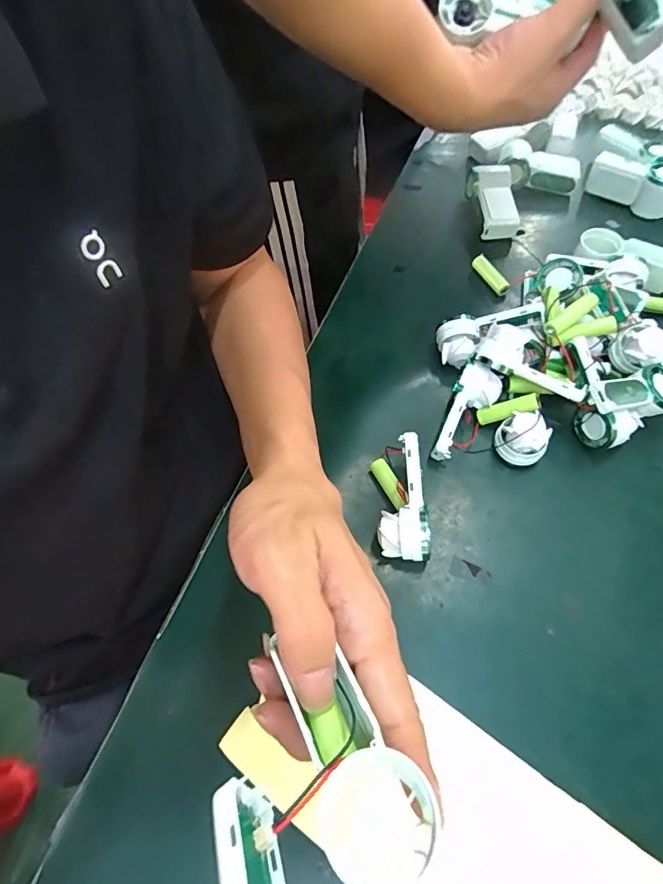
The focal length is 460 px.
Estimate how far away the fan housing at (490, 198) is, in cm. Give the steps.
Edges: (485, 165), (500, 239)
Real size: about 8.8 cm
Size in pixels = sqrt((500 - 485)^2 + (239 - 165)^2) = 76 px
Distance = focal length * real size / size in pixels = 460 * 8.8 / 76 = 53.3 cm
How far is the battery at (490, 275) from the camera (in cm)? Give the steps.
Edges: (474, 258), (506, 294)
Real size: about 5.1 cm
Size in pixels = sqrt((506 - 474)^2 + (294 - 258)^2) = 48 px
Distance = focal length * real size / size in pixels = 460 * 5.1 / 48 = 48.9 cm
